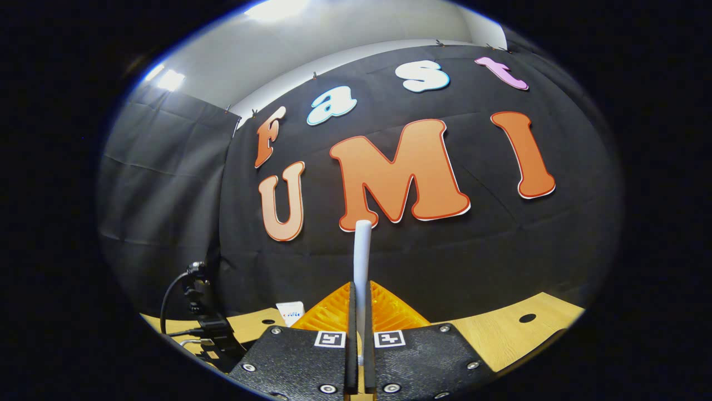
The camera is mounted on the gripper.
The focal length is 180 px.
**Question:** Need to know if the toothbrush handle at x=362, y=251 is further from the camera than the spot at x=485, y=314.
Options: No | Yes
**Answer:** No

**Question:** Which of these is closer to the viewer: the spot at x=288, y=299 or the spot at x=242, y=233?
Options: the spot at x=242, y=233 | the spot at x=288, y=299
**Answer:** the spot at x=288, y=299

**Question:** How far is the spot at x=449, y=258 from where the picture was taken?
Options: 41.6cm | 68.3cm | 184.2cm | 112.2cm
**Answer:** 41.6cm

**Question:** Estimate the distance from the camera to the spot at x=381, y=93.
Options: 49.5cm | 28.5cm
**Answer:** 49.5cm

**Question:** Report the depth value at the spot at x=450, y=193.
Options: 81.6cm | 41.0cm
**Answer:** 41.0cm

